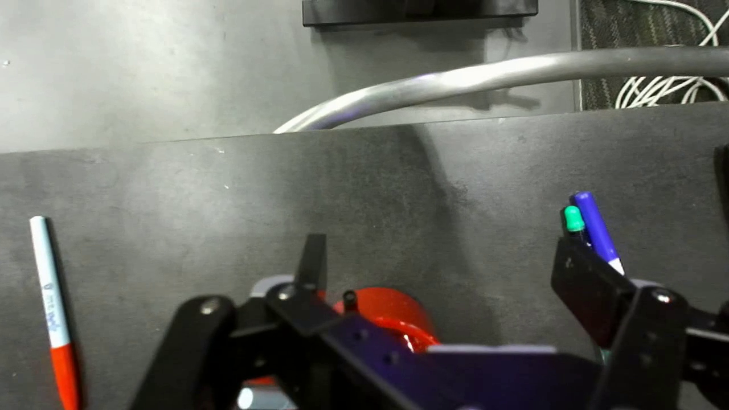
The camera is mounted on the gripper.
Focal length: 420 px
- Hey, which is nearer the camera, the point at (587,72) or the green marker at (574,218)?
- The green marker at (574,218)
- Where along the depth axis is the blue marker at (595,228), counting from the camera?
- 0.264 m
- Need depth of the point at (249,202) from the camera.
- 0.287 m
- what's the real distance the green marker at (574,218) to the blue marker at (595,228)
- 0.013 m
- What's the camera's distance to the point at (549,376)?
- 0.087 m
